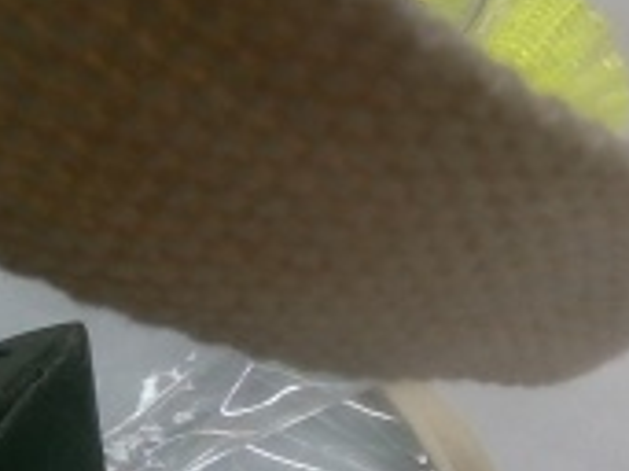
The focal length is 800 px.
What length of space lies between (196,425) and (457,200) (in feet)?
0.47

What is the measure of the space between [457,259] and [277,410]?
5.57 inches

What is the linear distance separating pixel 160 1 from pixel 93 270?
0.57 inches

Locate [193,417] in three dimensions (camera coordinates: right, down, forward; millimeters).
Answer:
(-26, 40, 173)

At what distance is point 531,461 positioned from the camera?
0.603 feet

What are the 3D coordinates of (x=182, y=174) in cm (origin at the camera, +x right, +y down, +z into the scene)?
(-0.6, -0.3, 3.7)

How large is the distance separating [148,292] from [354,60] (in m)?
0.02

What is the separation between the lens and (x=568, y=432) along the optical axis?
0.632ft

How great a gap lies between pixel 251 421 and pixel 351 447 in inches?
0.89

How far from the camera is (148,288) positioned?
0.04 meters

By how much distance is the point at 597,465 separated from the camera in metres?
0.19

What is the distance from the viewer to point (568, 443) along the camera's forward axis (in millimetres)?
190

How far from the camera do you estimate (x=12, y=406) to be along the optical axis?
7.2 cm

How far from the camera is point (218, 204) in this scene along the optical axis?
38 mm

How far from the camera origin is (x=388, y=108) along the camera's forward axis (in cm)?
3.4

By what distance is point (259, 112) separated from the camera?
0.04 m

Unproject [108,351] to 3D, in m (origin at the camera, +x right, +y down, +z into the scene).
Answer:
(-0.047, 0.027, 0.187)
